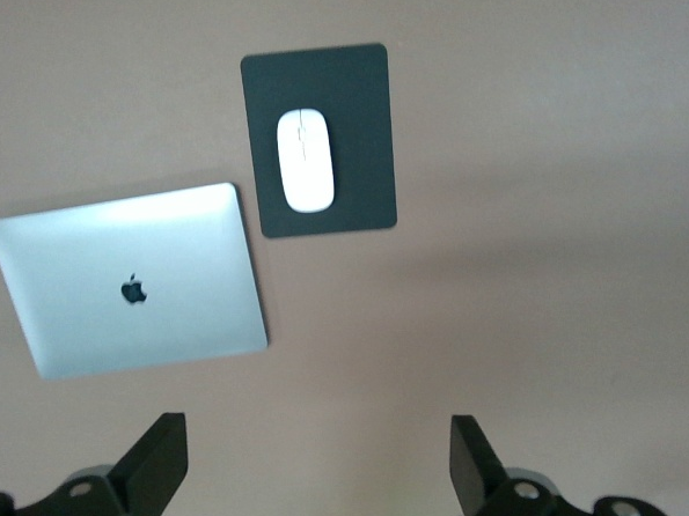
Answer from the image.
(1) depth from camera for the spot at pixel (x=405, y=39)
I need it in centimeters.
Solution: The camera is 50 cm from the spot at pixel (x=405, y=39).
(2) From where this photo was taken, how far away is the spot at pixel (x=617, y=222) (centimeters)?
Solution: Around 55 cm.
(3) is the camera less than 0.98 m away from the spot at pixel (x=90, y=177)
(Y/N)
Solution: Y
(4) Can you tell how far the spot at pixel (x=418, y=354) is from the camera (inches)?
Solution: I'd say 23 in.
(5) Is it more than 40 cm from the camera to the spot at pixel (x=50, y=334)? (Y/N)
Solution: Y
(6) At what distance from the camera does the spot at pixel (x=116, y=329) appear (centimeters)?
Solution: The spot at pixel (x=116, y=329) sits about 57 cm away.
